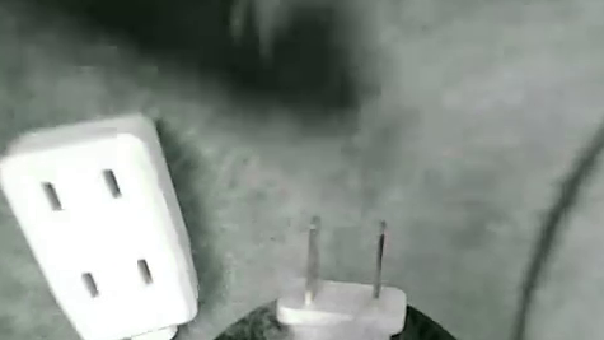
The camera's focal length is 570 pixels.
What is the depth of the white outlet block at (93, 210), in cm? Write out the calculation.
Real size ≈ 5.1 cm
Opposite edges: (68, 126), (131, 337)
Size in the image = √((131 - 68)² + (337 - 126)²) = 220 px
Depth = focal length · real size / size in the image = 570 · 5.1 / 220 = 13.2 cm
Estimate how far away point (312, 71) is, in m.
0.144
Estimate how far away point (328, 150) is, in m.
0.152
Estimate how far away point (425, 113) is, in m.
0.155
